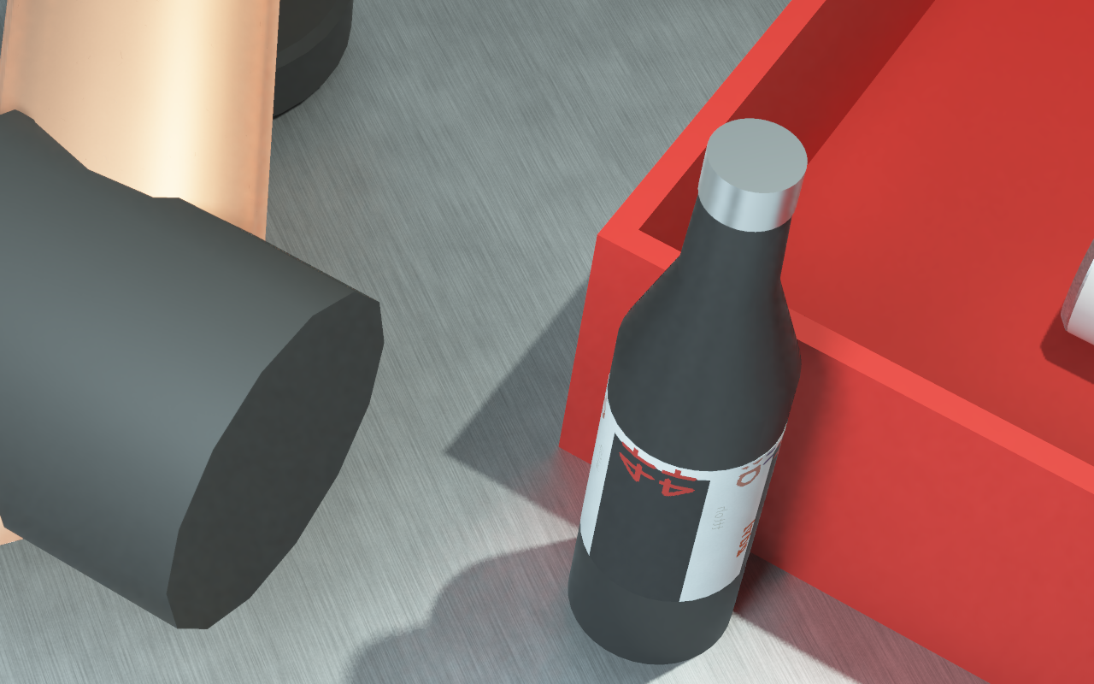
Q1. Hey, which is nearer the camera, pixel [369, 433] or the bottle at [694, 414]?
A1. The bottle at [694, 414].

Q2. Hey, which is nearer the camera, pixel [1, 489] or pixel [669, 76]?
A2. Pixel [1, 489].

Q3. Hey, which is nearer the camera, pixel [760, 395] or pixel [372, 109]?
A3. Pixel [760, 395].

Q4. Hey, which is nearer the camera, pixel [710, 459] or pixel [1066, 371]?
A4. Pixel [710, 459].

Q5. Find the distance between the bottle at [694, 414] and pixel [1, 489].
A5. ~8.9 inches.

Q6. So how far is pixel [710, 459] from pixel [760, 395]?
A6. ~1.1 inches.

